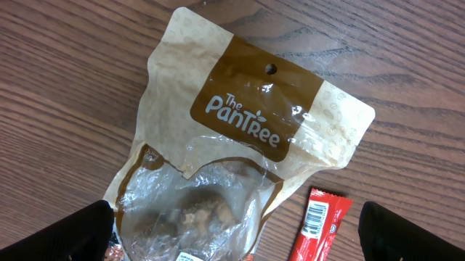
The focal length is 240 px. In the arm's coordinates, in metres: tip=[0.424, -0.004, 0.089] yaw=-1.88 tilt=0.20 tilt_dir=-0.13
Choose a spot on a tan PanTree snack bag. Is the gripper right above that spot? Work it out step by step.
Tan PanTree snack bag: at (248, 124)
Where the gripper would land: (235, 155)
Offset right in the image ≈ 0.008 m
Offset up in the image ≈ 0.022 m
Image right, in the arm's axes = (cos(yaw), sin(yaw)) = (cos(-1.88), sin(-1.88)) = (-0.304, -0.953)
Image up, in the arm's axes = (-sin(yaw), cos(yaw)) = (0.953, -0.304)
Move = offset right × image right + offset up × image up = 0.008 × (-0.304, -0.953) + 0.022 × (0.953, -0.304) = (0.019, -0.014) m
Goal = tip + move = (0.424, -0.004) + (0.019, -0.014) = (0.443, -0.018) m
Distance to move = √(0.019² + (-0.014)²) = 0.024 m
Lined up (within 0.02 m)? 0.024 ≥ 0.02, so no
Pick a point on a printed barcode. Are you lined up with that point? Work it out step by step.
Printed barcode: at (317, 210)
Where the gripper would land: (235, 155)
Offset right in the image ≈ 0.066 m
Offset up in the image ≈ -0.052 m
Image right, in the arm's axes = (cos(yaw), sin(yaw)) = (cos(-1.88), sin(-1.88)) = (-0.304, -0.953)
Image up, in the arm's axes = (-sin(yaw), cos(yaw)) = (0.953, -0.304)
Move = offset right × image right + offset up × image up = 0.066 × (-0.304, -0.953) + (-0.052) × (0.953, -0.304) = (-0.070, -0.047) m
Goal = tip + move = (0.424, -0.004) + (-0.070, -0.047) = (0.354, -0.051) m
Distance to move = √((-0.070)² + (-0.047)²) = 0.084 m
Lined up (within 0.02 m)? 0.084 ≥ 0.02, so no
